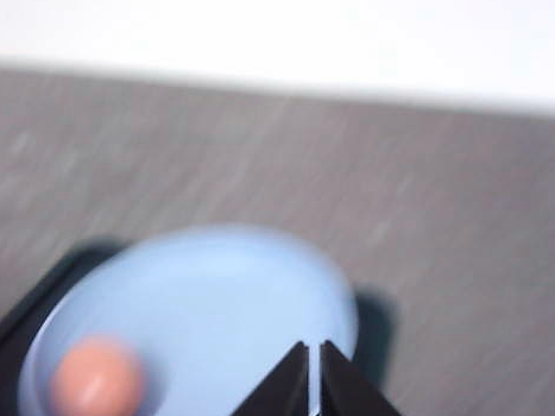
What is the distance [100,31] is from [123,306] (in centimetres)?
49.3

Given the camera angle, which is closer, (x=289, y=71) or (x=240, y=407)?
(x=240, y=407)

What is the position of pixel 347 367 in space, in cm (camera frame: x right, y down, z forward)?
(1.4, 3.2, 10.7)

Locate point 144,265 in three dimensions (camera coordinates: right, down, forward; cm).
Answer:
(-9.8, 4.3, 40.4)

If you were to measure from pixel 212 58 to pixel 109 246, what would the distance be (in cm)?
36.5

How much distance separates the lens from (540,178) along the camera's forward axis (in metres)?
0.523

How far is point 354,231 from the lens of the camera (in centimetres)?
46.6

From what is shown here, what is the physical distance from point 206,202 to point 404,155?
0.712ft

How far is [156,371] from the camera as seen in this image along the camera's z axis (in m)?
0.346

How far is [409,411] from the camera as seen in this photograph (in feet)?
1.045

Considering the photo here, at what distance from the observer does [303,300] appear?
0.378 meters

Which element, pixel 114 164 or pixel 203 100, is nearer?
pixel 114 164

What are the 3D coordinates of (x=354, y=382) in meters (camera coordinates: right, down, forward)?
(0.014, 0.033, 0.099)

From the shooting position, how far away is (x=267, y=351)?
0.352m

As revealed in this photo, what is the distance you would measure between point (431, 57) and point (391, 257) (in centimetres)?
32.9

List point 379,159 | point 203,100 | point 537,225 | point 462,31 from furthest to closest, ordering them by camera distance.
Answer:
point 203,100 > point 462,31 > point 379,159 > point 537,225

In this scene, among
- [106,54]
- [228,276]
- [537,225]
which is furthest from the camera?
[106,54]

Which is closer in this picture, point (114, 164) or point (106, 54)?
point (114, 164)

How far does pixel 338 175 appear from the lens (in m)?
0.544

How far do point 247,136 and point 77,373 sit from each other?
1.205 ft

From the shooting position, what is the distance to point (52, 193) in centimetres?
53.5

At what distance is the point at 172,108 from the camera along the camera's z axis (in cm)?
67.7

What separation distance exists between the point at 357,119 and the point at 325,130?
0.047 meters
